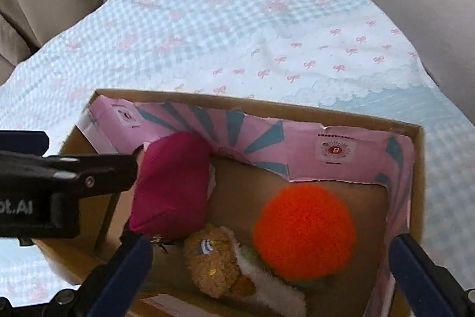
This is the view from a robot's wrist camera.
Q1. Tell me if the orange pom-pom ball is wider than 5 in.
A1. nope

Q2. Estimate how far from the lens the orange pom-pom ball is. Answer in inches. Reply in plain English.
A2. It's 7.3 in away.

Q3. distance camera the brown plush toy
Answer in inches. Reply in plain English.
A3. Approximately 8.2 in.

